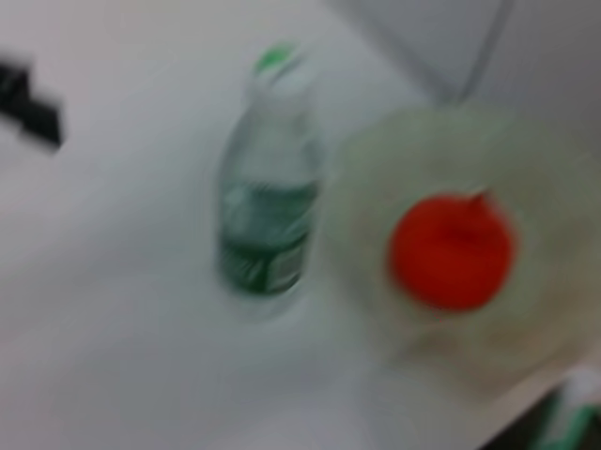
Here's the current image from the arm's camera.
<question>Could you tell me how far apart the orange at (x=453, y=247) and the bottle at (x=268, y=226) really are?
Options: 13.6 centimeters | 6.5 centimeters | 3.2 centimeters</question>
<answer>13.6 centimeters</answer>
<question>Estimate the true distance between point (x=466, y=400) and point (x=342, y=86).
Options: 22.9 centimeters | 32.8 centimeters</question>
<answer>32.8 centimeters</answer>
<question>Give me the depth of the orange at (x=453, y=247).
Options: 21.9 centimeters | 65.5 centimeters | 37.8 centimeters | 113.3 centimeters</question>
<answer>37.8 centimeters</answer>
<question>Could you work out the distance between point (x=377, y=276) and point (x=408, y=380)?
Options: 11.1 centimeters | 16.3 centimeters | 7.5 centimeters</question>
<answer>7.5 centimeters</answer>
<question>How far back from the lens is the bottle at (x=268, y=226)?
Options: 13.1 centimeters | 31.4 centimeters | 20.2 centimeters</question>
<answer>31.4 centimeters</answer>
<question>Need depth of point (x=408, y=380) from the camera.
Options: 18.8 centimeters | 38.2 centimeters | 26.8 centimeters</question>
<answer>38.2 centimeters</answer>
